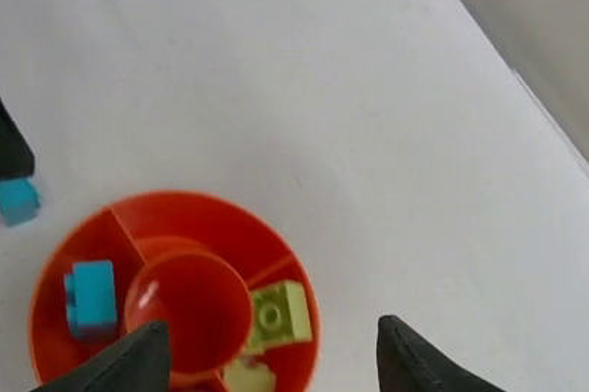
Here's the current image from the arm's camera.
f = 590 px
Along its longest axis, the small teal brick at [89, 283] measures 4.0 cm.
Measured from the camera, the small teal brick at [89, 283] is 29.5 cm away.
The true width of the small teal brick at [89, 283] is 2.4 cm.
